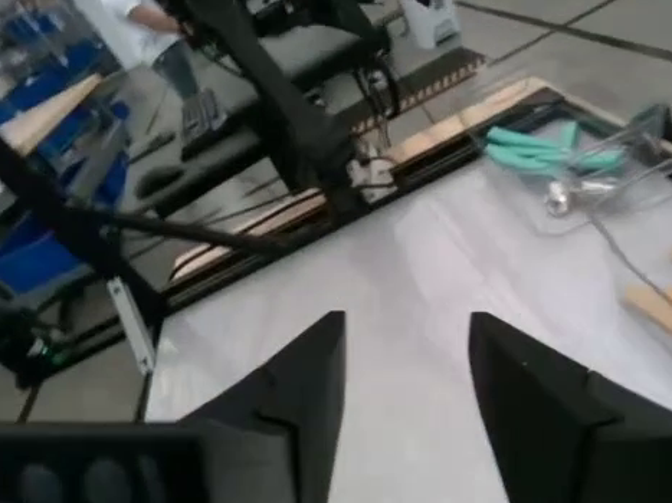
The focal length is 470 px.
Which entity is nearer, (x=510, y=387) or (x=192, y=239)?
(x=510, y=387)

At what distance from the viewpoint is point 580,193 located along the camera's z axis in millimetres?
560

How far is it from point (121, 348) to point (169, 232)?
0.23m

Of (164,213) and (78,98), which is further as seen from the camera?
(78,98)

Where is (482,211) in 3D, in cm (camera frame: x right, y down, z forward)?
(20.4, -5.5, 63.5)

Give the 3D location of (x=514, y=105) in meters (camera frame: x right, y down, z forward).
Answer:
(0.304, -0.249, 0.774)

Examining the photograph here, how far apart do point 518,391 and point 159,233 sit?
0.70 meters

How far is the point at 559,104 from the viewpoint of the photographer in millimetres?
718

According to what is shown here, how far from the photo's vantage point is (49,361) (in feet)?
2.66

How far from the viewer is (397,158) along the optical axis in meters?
0.81

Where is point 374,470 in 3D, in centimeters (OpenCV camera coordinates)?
(3.7, 20.5, 43.1)

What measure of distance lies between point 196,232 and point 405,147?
1.278 ft

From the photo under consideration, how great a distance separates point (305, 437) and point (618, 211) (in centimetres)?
57.3

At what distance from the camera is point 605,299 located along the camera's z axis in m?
0.45

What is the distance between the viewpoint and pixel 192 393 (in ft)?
2.05

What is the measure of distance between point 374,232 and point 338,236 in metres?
0.07

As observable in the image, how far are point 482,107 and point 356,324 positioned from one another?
48.6cm

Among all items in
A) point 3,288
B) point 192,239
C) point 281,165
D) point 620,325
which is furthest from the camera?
point 3,288

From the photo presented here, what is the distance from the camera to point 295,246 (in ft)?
2.50

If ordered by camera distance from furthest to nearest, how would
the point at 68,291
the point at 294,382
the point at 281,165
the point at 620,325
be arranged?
the point at 68,291 → the point at 281,165 → the point at 620,325 → the point at 294,382

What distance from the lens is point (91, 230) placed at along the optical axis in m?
0.69

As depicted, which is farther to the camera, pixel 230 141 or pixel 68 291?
pixel 68 291

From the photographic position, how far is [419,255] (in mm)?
626
